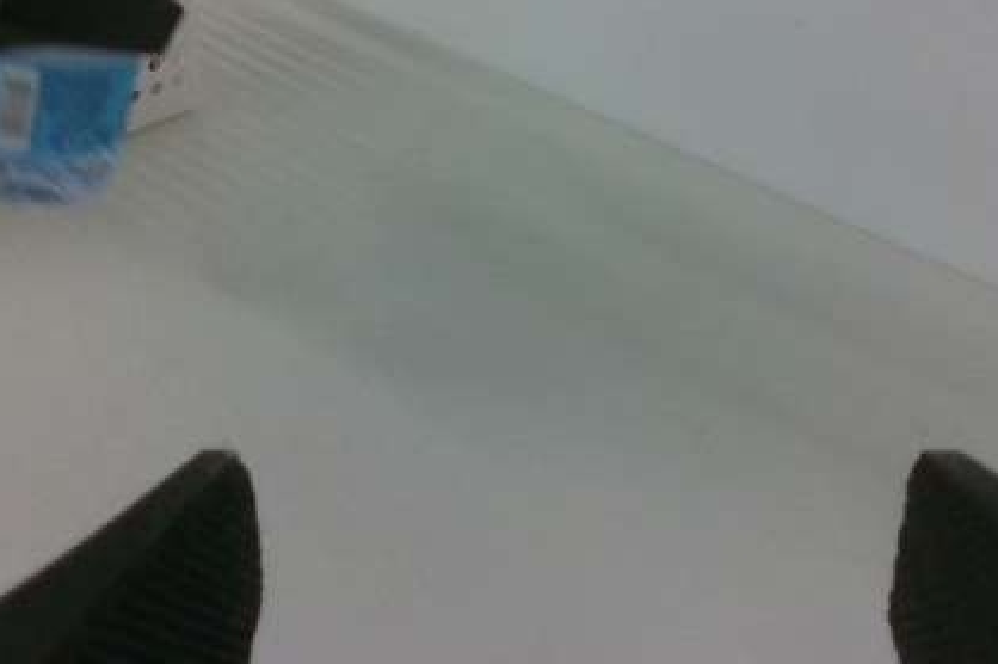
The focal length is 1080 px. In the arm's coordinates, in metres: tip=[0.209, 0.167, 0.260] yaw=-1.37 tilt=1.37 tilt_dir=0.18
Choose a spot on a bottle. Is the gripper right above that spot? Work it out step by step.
Bottle: pixel (32, 87)
Going straight down, the gripper lands: below the image
Offset right in the image ≈ -0.168 m
Offset up in the image ≈ 0.249 m
Image right, in the arm's axes = (cos(yaw), sin(yaw)) = (cos(-1.37), sin(-1.37)) = (0.199, -0.980)
Image up, in the arm's axes = (-sin(yaw), cos(yaw)) = (0.980, 0.199)
Move = offset right · image right + offset up · image up = -0.168 · (0.199, -0.980) + 0.249 · (0.980, 0.199) = (0.211, 0.214) m
New position = tip + move = (0.209, 0.167) + (0.211, 0.214) = (0.420, 0.381) m
Distance to move = √(0.211² + 0.214²) = 0.301 m
Lined up (within 0.02 m)? 0.301 ≥ 0.02, so no
